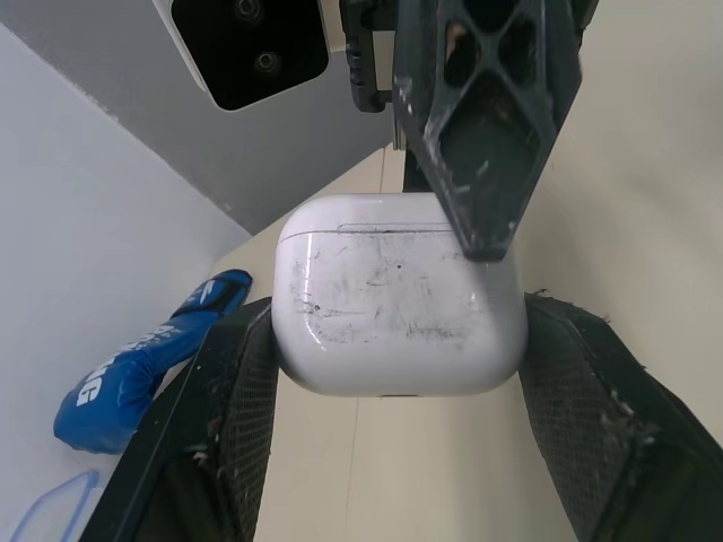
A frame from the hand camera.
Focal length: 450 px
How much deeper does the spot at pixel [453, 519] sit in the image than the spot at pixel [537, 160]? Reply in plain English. Around 13.9 cm deeper.
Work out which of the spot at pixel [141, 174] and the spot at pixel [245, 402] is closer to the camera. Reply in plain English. The spot at pixel [245, 402].
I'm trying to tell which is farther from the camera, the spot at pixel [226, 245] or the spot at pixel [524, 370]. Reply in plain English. Probably the spot at pixel [226, 245].
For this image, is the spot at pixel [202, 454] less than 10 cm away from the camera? Yes.
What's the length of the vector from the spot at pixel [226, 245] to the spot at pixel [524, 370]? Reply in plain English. I get 80.8 cm.
